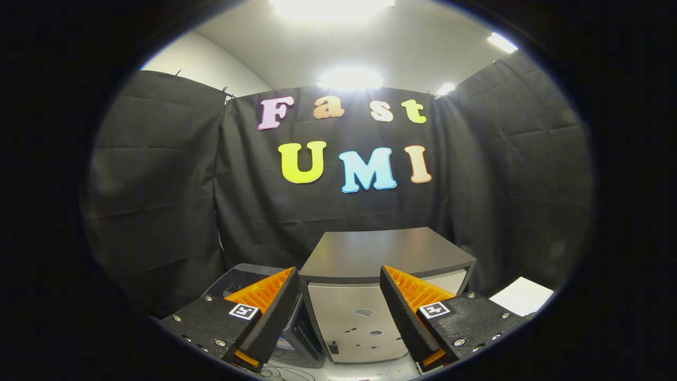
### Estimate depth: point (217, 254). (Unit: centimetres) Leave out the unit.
83.3

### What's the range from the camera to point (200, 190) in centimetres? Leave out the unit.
81.5

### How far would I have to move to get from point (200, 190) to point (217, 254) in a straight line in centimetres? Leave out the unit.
47.8

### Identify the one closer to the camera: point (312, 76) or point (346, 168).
point (346, 168)

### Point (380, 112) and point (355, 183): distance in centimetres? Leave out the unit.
67.6

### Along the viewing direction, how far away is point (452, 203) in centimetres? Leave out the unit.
102.1

